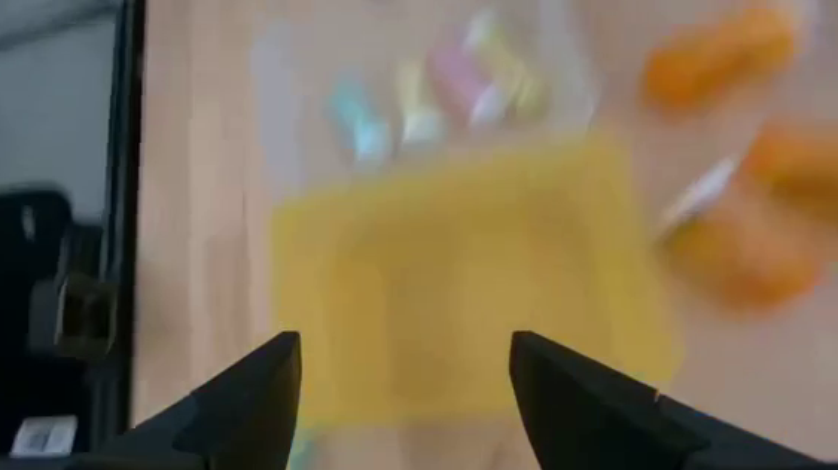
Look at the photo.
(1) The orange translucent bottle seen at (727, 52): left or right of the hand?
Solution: right
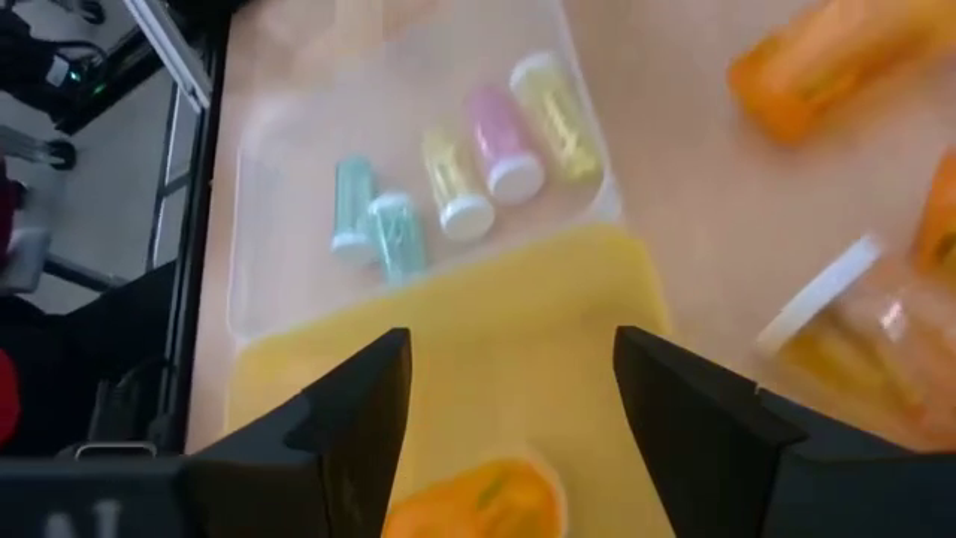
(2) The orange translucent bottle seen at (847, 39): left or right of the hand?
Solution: right
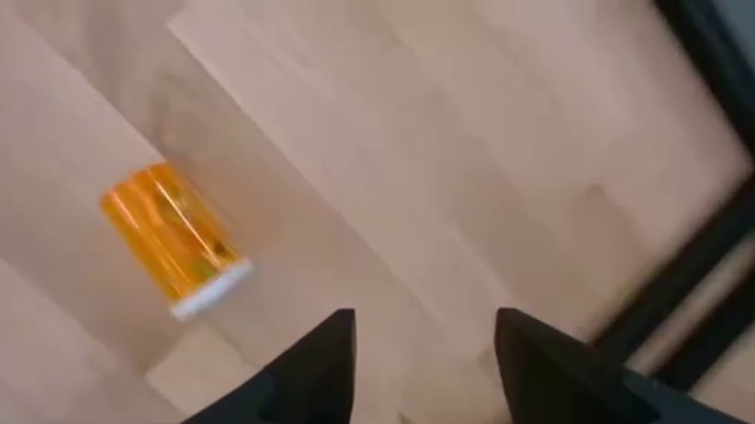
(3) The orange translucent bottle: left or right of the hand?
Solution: left
